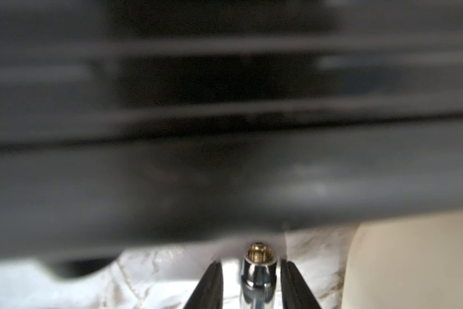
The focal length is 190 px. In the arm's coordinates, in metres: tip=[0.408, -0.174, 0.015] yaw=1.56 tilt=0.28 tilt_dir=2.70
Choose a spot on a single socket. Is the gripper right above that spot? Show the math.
Single socket: pixel (258, 281)
Going straight down, the gripper lands at: (253, 272)
Gap right in the image: about 0.001 m
Gap up in the image: about 0.003 m
Image right, in the arm's axes = (cos(yaw), sin(yaw)) = (cos(1.56), sin(1.56)) = (0.011, 1.000)
Image up, in the arm's axes = (-sin(yaw), cos(yaw)) = (-1.000, 0.011)
Move = gap right * image right + gap up * image up = 0.001 * (0.011, 1.000) + 0.003 * (-1.000, 0.011) = (-0.003, 0.001) m
Target = tip + move = (0.408, -0.174) + (-0.003, 0.001) = (0.405, -0.173) m
Distance to move = sqrt((-0.003)^2 + 0.001^2) = 0.003 m
Lined up (within 0.02 m)? 0.003 < 0.02, so yes
